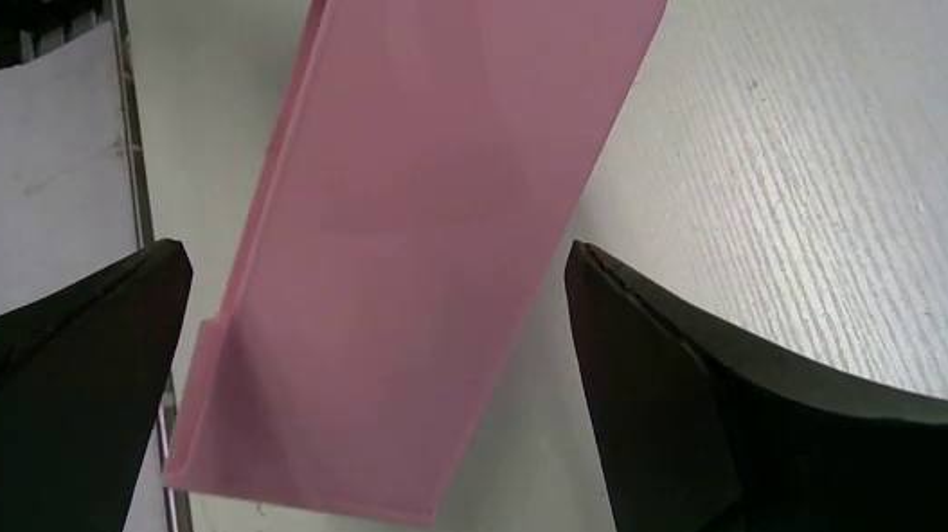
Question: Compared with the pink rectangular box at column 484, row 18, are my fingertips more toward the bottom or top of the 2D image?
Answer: bottom

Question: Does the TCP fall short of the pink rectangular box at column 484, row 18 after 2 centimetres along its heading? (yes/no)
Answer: yes

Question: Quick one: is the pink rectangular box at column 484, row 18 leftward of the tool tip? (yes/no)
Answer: no

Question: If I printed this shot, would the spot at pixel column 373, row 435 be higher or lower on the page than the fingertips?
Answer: lower

